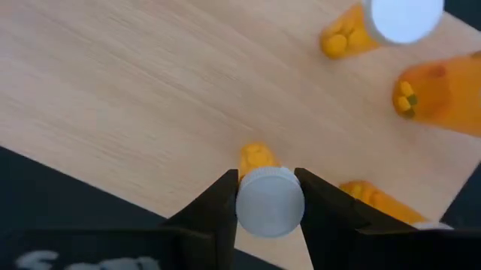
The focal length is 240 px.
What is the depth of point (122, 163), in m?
0.160
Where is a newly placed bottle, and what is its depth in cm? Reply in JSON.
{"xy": [381, 22], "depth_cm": 8.9}
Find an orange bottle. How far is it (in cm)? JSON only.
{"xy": [437, 96], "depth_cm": 12.2}
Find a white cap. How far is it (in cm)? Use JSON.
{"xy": [269, 203], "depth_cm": 9.1}
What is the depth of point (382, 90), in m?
0.154
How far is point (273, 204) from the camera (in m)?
0.091
